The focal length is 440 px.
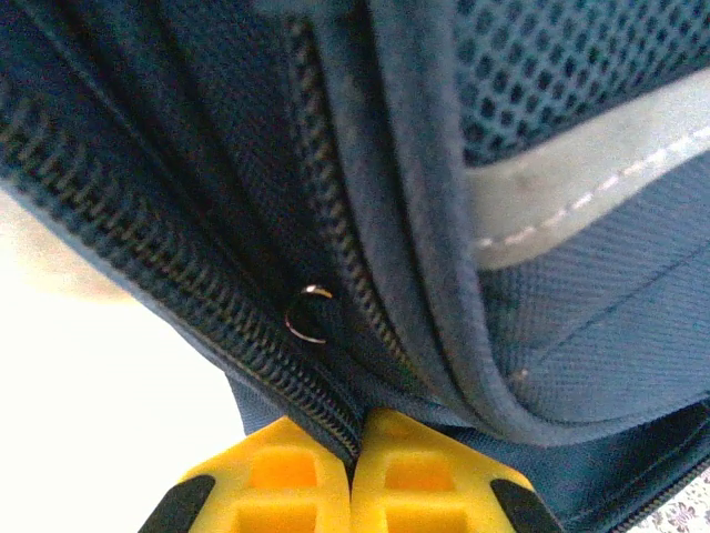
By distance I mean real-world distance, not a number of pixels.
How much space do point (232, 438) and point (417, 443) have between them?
8.2 centimetres

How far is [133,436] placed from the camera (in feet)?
0.376

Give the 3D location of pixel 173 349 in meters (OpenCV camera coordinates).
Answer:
(-0.046, 0.021, 0.115)

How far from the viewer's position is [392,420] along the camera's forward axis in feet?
0.269

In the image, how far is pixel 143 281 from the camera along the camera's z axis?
0.048 meters

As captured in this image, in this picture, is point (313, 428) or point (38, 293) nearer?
point (313, 428)

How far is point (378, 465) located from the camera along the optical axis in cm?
6.7

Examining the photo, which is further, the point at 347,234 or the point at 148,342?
the point at 148,342

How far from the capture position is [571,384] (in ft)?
0.216

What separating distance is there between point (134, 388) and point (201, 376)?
0.058 ft

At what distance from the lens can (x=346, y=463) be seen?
0.223 ft

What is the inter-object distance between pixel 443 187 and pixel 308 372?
0.035 meters

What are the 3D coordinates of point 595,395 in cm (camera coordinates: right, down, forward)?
(3.9, 2.0, 6.9)

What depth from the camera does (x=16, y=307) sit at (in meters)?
0.090

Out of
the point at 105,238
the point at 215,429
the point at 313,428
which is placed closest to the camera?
the point at 105,238

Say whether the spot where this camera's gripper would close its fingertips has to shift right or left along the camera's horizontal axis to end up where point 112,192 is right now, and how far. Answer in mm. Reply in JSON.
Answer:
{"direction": "left", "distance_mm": 24}

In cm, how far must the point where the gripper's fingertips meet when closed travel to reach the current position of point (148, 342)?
5.6

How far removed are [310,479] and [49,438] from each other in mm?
71

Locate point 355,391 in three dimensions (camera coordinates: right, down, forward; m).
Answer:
(0.001, 0.022, 0.079)

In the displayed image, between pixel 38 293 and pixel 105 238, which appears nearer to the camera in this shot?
pixel 105 238

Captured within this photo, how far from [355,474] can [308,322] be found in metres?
0.024

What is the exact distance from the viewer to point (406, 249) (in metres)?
0.050

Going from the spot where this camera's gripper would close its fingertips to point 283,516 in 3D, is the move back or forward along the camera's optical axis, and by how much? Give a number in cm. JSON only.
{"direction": "back", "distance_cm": 3.4}

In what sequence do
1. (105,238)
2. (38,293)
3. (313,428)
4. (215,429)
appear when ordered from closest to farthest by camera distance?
(105,238), (313,428), (38,293), (215,429)

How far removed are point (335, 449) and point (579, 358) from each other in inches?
1.56

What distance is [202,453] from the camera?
13.1 centimetres

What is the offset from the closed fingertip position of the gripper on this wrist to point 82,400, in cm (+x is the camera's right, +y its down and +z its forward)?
(-6.5, -0.3, 1.0)
